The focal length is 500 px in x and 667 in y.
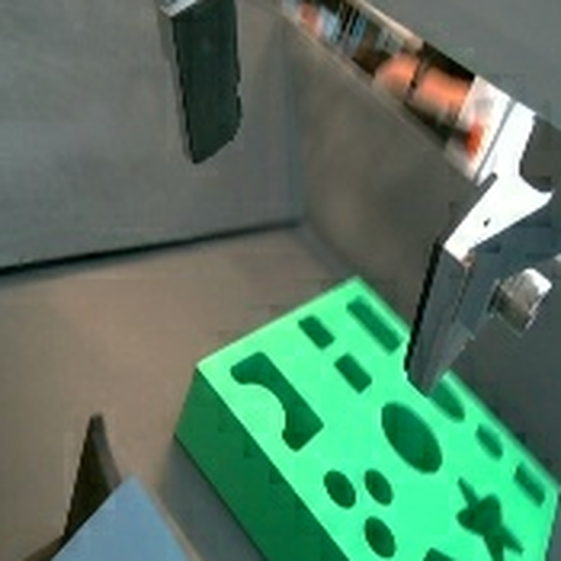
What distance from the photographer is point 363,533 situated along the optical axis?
28.6cm

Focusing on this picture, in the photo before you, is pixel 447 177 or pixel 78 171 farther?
pixel 447 177

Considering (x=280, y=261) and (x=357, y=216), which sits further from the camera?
(x=357, y=216)

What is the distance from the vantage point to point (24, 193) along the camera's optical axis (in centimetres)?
37.7

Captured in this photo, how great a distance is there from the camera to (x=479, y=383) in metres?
0.536

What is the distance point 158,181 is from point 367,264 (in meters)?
0.262

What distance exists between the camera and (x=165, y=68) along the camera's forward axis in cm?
50.2

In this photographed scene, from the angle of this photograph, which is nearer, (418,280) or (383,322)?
(383,322)

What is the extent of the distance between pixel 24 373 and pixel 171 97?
26.5 cm

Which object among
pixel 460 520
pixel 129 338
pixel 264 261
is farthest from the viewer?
pixel 264 261

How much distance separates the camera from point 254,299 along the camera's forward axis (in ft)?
1.611

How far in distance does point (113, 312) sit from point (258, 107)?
0.293 meters

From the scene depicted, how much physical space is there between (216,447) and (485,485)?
208mm

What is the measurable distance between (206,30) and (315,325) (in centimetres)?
29.3

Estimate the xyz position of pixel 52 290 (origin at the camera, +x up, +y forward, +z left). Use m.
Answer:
(-0.006, 0.378, 0.171)

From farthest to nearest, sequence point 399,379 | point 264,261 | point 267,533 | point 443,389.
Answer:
point 264,261, point 443,389, point 399,379, point 267,533

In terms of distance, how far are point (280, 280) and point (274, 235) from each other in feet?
0.235

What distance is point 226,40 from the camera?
0.488 feet

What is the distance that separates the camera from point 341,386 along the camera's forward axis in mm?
371

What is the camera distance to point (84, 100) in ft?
1.404

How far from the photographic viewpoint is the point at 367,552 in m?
0.277

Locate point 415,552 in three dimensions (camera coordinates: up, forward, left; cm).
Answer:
(-12.4, 29.3, -8.2)

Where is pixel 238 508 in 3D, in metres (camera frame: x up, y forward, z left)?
(-0.109, 0.313, 0.027)
